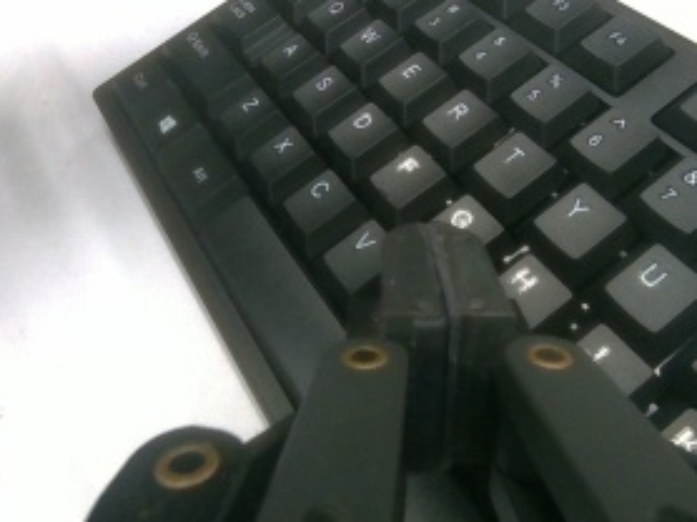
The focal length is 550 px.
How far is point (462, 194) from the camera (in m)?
0.12
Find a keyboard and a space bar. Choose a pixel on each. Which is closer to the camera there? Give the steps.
Keyboard: pixel (419, 84), depth ≈ 13.7 cm
Space bar: pixel (294, 327), depth ≈ 11.4 cm
Compare the depths: 11.4 < 13.7
Answer: space bar
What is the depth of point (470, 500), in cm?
7.8
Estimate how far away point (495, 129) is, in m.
0.13
